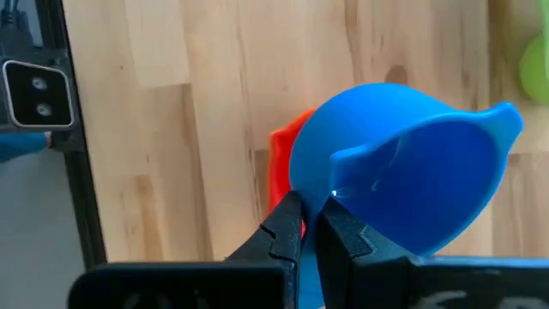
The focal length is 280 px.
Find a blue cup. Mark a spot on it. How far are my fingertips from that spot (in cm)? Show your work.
Where the fingertips would meet: at (306, 202), depth ≈ 10.9 cm
Blue cup: at (397, 154), depth ≈ 14.1 cm
Forward = object depth - fingertip depth = 14.1 - 10.9 = 3.2 cm
Right of the fingertips ≈ 4.9 cm
Down from the fingertips ≈ -1.9 cm
Distance = sqrt(forward^2 + right^2 + down^2) = sqrt(3.2^2 + 4.9^2 + (-1.9)^2) = 6.2 cm
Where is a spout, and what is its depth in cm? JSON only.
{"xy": [502, 124], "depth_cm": 8.9}
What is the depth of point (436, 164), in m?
0.13
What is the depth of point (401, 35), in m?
0.20
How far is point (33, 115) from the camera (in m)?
0.19
